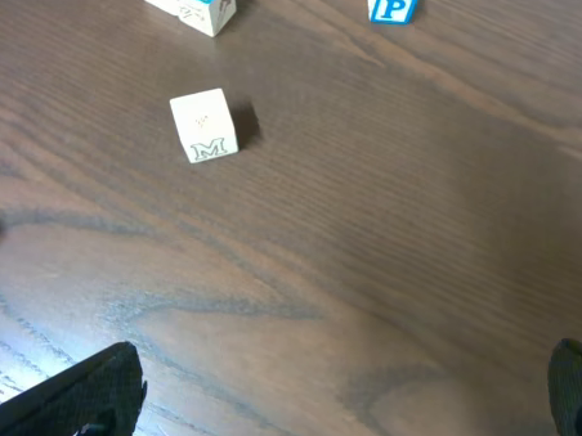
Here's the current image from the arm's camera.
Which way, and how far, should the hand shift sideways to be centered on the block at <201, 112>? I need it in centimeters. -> Left by 8.0 cm.
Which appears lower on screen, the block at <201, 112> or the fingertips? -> The fingertips.
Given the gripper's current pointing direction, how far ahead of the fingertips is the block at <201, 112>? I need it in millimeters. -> About 170 mm.
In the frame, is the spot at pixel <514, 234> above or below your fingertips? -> Above.
